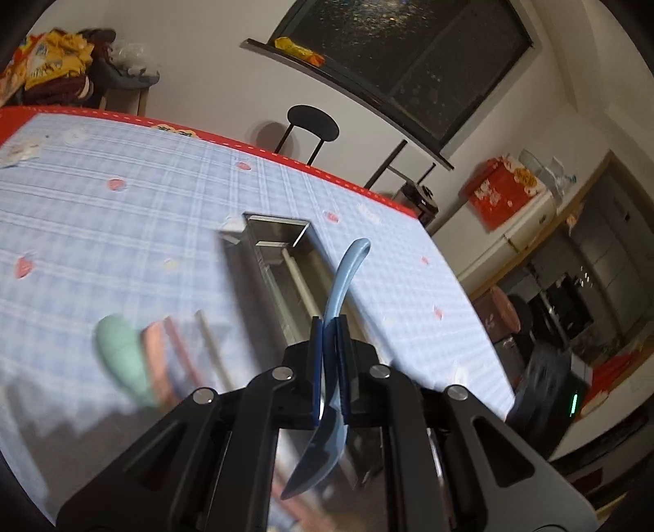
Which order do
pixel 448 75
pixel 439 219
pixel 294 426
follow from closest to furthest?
pixel 294 426 < pixel 448 75 < pixel 439 219

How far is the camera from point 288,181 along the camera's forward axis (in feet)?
1.488

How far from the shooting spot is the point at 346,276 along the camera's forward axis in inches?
5.39

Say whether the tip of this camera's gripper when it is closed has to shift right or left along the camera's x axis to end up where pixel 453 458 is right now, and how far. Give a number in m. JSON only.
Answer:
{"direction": "right", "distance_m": 0.034}

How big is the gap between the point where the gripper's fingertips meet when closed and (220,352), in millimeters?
120

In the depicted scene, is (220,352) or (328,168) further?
(328,168)

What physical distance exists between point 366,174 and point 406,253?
111.8cm

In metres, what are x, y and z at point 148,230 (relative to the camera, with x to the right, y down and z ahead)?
(-0.193, -0.035, 0.222)

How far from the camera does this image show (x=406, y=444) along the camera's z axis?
0.046m

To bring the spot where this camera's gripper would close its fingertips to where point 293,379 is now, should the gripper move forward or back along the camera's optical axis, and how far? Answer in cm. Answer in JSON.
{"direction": "back", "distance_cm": 5.5}

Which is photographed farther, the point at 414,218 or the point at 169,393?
the point at 414,218

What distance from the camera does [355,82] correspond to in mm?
1116

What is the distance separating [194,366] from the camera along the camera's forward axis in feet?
0.566

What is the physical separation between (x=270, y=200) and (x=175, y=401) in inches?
12.35

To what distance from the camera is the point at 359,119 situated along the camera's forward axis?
3.922 feet

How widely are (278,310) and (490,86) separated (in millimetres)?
2104

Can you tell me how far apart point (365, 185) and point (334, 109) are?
0.584 metres

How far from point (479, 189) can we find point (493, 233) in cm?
38.3

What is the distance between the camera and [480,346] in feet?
1.542

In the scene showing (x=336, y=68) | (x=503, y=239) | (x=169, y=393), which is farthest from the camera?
(x=503, y=239)

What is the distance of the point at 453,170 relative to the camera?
1.642 meters

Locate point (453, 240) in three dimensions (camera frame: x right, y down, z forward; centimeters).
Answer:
(100.5, -18.0, 181.7)

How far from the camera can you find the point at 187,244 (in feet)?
0.800

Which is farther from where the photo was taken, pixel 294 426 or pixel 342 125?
pixel 342 125

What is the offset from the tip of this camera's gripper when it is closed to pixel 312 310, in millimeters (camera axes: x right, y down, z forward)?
(-16, 20, 154)

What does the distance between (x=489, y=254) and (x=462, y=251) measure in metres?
0.235

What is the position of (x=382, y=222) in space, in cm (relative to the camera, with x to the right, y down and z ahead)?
(12.8, -9.3, 57.0)
